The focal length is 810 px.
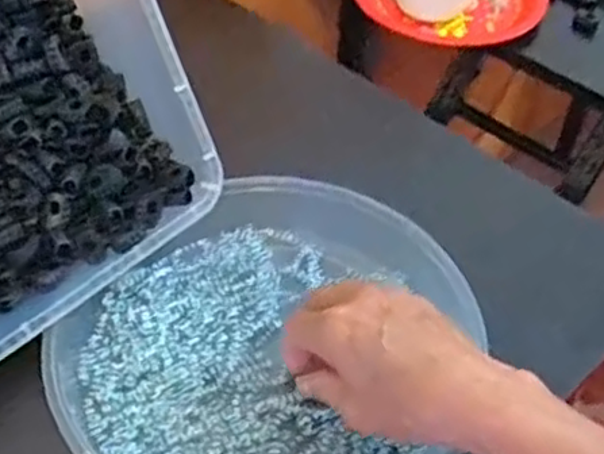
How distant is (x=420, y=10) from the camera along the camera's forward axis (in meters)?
0.705

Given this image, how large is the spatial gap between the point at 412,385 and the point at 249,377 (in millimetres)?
114

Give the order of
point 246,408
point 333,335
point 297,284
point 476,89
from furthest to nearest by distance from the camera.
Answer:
point 476,89, point 297,284, point 246,408, point 333,335

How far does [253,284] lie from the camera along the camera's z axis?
49.8 cm

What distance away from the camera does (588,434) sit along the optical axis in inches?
14.00

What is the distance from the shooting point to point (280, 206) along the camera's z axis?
1.715 ft

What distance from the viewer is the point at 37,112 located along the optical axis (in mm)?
463

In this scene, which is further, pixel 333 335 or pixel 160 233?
pixel 160 233

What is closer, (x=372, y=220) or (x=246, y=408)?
(x=246, y=408)

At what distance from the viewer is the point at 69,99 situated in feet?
1.543

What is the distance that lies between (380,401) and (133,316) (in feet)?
0.548

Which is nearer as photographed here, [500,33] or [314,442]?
[314,442]

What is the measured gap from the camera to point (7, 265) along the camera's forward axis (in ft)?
1.457

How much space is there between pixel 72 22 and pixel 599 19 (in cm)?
46.8

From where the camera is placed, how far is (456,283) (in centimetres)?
47.6

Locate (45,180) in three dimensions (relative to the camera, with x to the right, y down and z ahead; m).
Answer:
(-0.144, -0.026, 0.458)

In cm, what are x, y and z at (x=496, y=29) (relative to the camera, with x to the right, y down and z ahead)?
(16.7, -16.8, 70.7)

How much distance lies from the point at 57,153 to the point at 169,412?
15.8 centimetres

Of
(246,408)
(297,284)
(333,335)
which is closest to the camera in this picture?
(333,335)

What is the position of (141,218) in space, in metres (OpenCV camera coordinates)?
(-0.093, -0.005, 0.470)

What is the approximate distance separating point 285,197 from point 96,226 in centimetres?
12.4

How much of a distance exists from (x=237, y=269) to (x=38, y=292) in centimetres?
12.2

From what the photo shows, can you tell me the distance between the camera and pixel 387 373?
0.376 m
